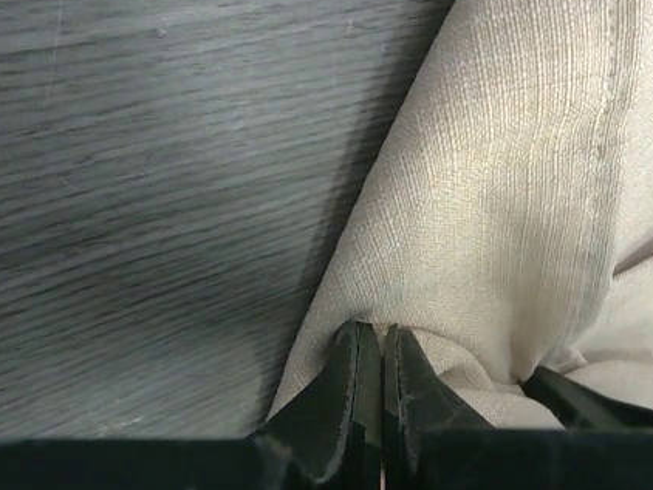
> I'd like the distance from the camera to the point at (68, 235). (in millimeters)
approximately 105 mm
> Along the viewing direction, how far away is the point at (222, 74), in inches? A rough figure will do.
approximately 4 in
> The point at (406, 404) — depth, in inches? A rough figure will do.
approximately 4 in
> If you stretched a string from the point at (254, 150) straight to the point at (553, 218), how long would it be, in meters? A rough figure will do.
approximately 0.09 m
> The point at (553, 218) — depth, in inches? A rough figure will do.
approximately 7 in
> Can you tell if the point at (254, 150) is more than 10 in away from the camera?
no
